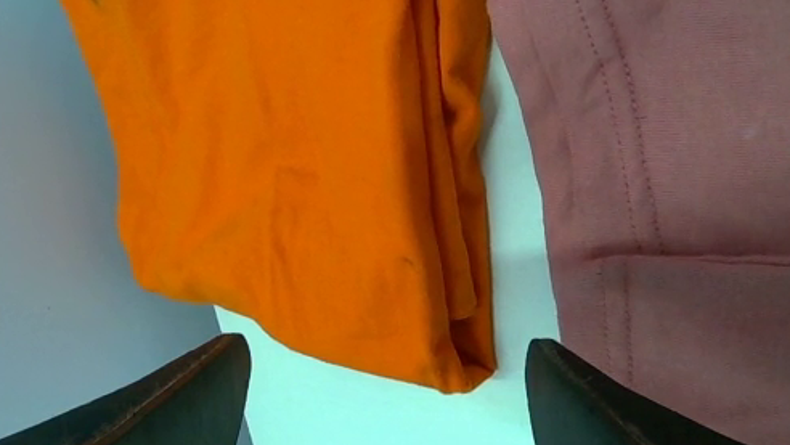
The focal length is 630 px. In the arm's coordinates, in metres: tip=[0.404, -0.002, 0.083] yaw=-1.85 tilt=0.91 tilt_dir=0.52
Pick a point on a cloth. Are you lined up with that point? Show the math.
Cloth: at (285, 37)
Spot straight below the gripper: (542, 284)
Error right in the picture ~ -0.096 m
Error up in the picture ~ 0.075 m
Picture right, in the arm's axes = (cos(yaw), sin(yaw)) = (cos(-1.85), sin(-1.85)) = (-0.276, -0.961)
Picture up, in the arm's axes = (-sin(yaw), cos(yaw)) = (0.961, -0.276)
Move = error right * picture right + error up * picture up = -0.096 * (-0.276, -0.961) + 0.075 * (0.961, -0.276) = (0.099, 0.072) m
Goal = tip + move = (0.404, -0.002) + (0.099, 0.072) = (0.503, 0.070) m
Distance to move = sqrt(0.099**2 + 0.072**2) = 0.122 m
Lined up (within 0.02 m)? 0.122 >= 0.02, so no
